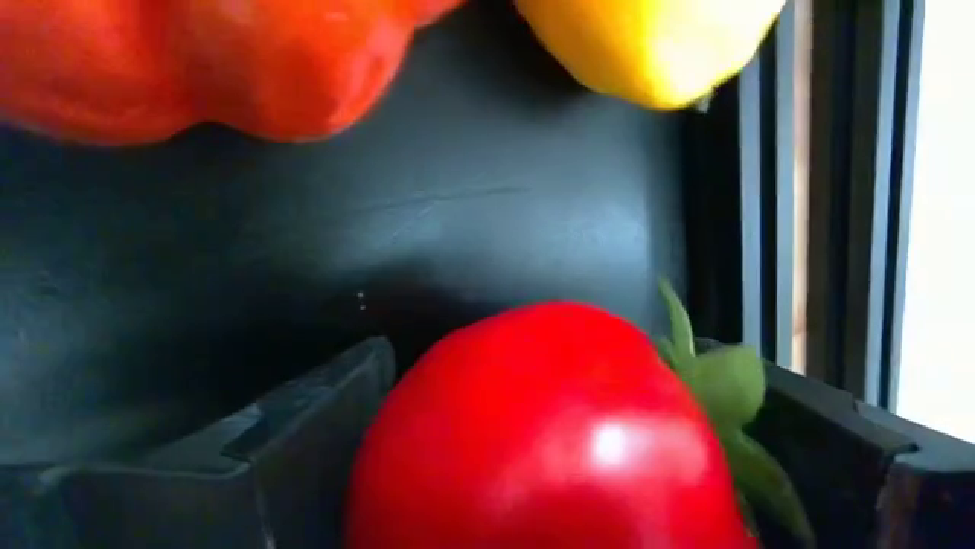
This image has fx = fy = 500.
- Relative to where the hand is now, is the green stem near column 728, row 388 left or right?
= right
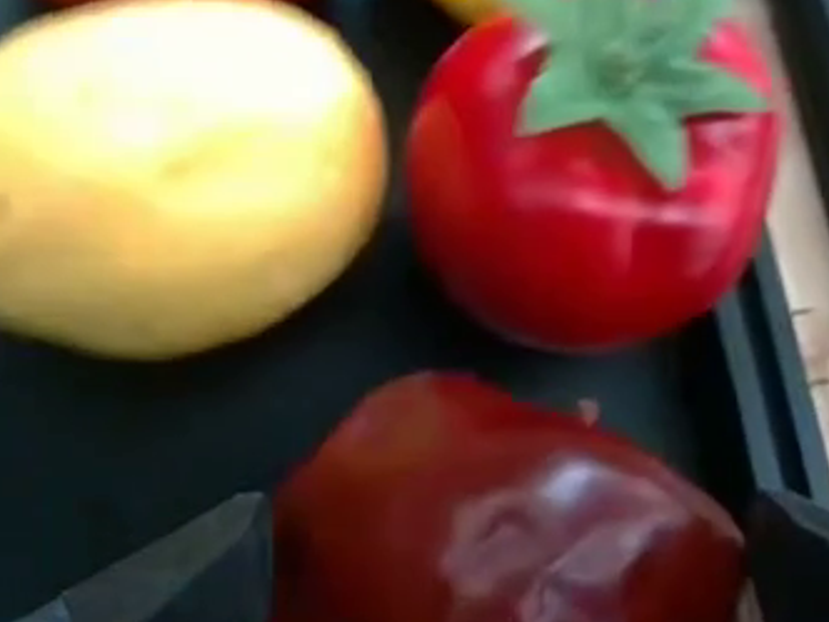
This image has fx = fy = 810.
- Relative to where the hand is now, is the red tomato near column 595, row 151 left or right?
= right
